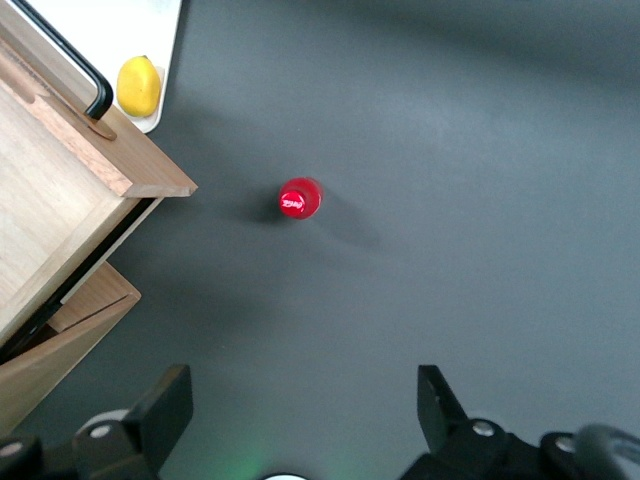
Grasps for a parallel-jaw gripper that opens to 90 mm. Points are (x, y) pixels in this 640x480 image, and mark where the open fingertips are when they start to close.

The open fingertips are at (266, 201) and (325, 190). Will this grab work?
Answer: Yes

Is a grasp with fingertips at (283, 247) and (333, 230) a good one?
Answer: No

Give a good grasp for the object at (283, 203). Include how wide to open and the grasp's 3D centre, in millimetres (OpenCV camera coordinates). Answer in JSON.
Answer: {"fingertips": [[296, 226], [304, 180]], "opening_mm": 53, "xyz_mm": [-28, -41, 437]}

